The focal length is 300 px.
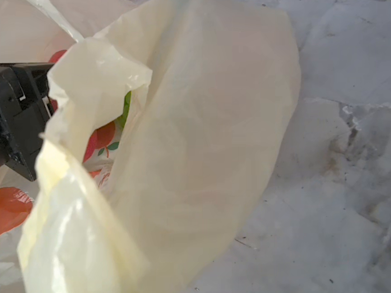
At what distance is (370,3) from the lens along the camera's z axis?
0.370m

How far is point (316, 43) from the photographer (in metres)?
0.363

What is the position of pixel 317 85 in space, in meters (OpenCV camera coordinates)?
(0.105, -0.052, 0.341)

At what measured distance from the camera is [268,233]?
285 mm

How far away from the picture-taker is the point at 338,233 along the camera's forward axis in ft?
0.903

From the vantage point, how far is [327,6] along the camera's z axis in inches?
15.02

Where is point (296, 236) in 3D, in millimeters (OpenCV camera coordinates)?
(75, 69, 280)

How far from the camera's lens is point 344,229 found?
0.907ft

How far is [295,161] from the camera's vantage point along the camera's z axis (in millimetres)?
310

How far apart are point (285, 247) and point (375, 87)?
6.00 inches

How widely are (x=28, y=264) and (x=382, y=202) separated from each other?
276 millimetres

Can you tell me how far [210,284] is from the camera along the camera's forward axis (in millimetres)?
273

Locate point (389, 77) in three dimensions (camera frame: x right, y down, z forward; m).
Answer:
(0.153, -0.053, 0.328)

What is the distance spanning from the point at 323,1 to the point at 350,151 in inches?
6.51

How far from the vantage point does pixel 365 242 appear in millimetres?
269
